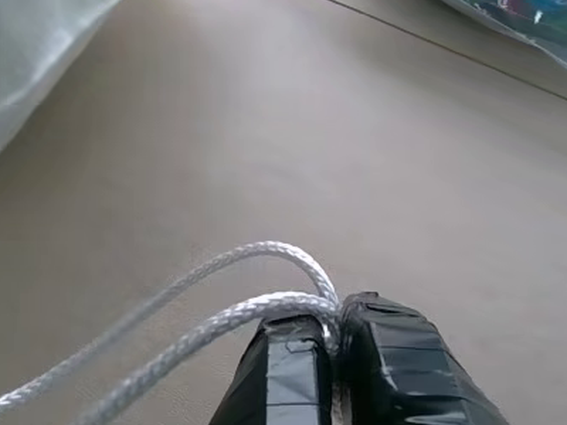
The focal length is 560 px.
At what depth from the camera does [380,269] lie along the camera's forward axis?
154mm

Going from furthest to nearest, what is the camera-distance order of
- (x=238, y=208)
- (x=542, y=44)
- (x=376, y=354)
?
(x=542, y=44)
(x=238, y=208)
(x=376, y=354)

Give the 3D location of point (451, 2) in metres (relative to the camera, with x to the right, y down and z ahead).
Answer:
(0.071, -0.088, 0.244)

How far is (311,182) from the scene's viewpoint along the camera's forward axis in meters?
0.174

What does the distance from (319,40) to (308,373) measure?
0.183m

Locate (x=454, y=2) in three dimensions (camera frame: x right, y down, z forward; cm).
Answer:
(7.2, -8.8, 24.4)

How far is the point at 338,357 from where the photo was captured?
0.084 m

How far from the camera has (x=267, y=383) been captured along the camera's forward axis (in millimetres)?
67

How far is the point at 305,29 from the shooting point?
9.17 inches

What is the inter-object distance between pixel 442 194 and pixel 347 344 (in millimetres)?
107

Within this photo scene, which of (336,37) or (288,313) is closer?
(288,313)

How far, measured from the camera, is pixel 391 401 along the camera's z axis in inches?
2.51

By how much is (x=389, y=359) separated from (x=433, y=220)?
0.107 metres

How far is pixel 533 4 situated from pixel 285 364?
213 mm

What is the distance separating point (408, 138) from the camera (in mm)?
196

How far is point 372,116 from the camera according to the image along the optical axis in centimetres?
20.1

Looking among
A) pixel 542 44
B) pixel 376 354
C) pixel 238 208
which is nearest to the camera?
pixel 376 354

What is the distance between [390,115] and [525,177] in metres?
0.051

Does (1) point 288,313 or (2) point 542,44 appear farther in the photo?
(2) point 542,44

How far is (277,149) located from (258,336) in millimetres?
107

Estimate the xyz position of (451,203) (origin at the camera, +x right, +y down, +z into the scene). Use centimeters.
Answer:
(5.3, -0.3, 17.7)

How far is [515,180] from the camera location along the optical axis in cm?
19.0
